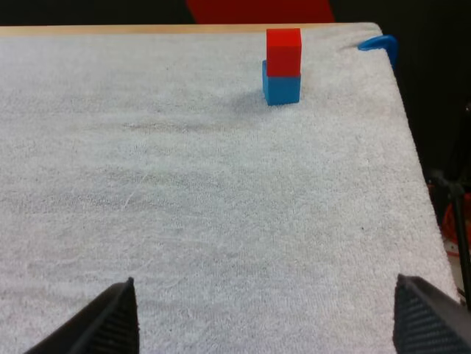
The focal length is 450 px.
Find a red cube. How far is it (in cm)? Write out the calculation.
Position in the image: (283, 40)
Opposite edges: (284, 29), (284, 76)
Span in pixels = 76 - 29 = 47 px
True span ≈ 5.3 cm
Distance = focal length * true span / span in pixels = 450 * 5.3 / 47 = 50.7 cm
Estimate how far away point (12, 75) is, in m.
0.62
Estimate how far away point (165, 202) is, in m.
0.44
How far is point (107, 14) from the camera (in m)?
1.03
